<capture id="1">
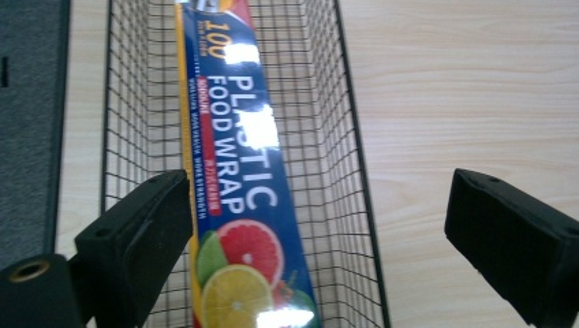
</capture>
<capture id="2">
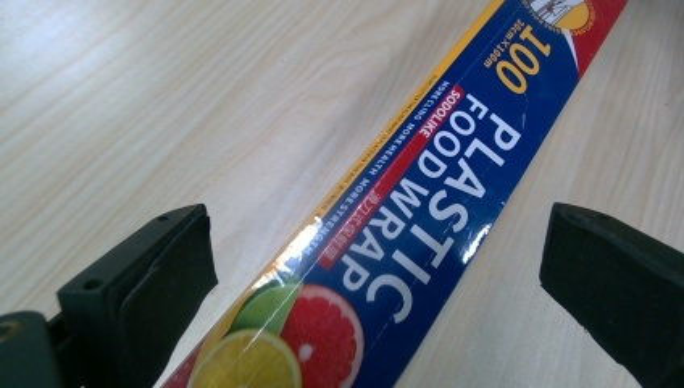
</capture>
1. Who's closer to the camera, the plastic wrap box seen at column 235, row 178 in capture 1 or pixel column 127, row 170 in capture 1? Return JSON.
{"estimate": "plastic wrap box seen at column 235, row 178 in capture 1"}
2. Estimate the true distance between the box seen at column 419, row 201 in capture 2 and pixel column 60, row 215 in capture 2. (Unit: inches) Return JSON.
{"estimate_in": 6.2}
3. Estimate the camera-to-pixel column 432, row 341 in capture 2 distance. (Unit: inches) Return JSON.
{"estimate_in": 6.1}
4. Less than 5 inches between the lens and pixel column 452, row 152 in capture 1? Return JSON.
{"estimate": false}
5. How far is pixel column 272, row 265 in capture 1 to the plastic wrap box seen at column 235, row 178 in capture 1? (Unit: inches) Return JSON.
{"estimate_in": 1.7}
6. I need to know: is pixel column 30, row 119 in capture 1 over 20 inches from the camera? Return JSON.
{"estimate": true}
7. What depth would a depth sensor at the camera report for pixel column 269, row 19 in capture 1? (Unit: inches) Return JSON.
{"estimate_in": 11.3}
